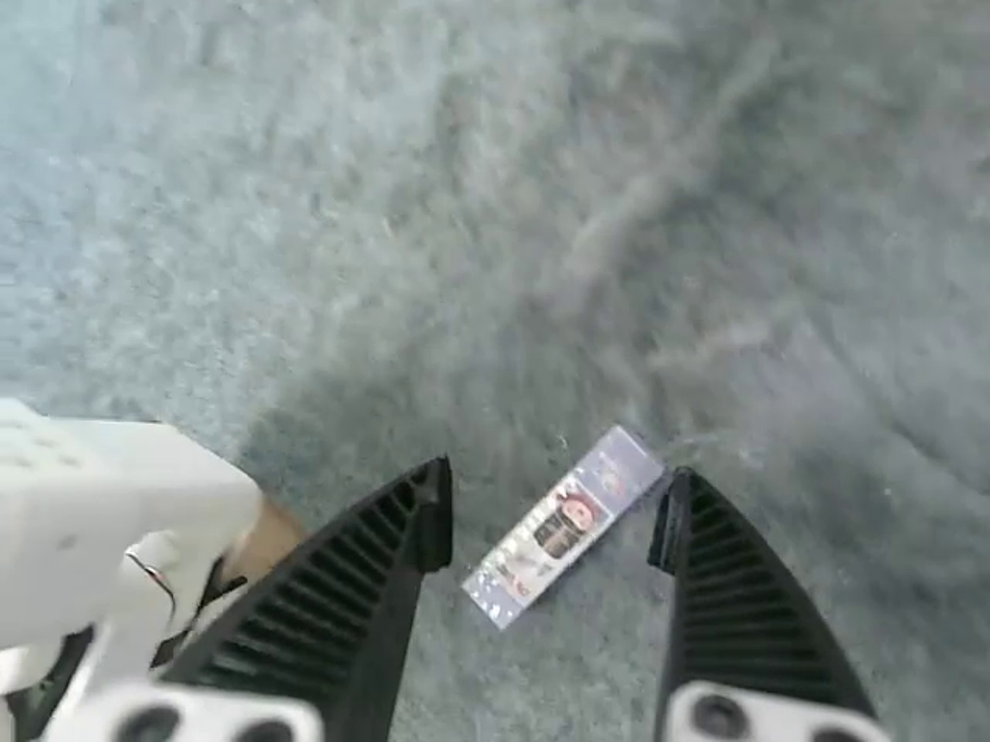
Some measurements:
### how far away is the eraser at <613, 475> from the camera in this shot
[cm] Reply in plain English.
Relative to the camera, the eraser at <613, 475> sits at a depth of 18.5 centimeters.

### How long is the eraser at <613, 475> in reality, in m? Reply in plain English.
At full length, the eraser at <613, 475> measures close to 0.063 meters.

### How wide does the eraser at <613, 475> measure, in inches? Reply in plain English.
The eraser at <613, 475> is roughly 0.7 inches across.

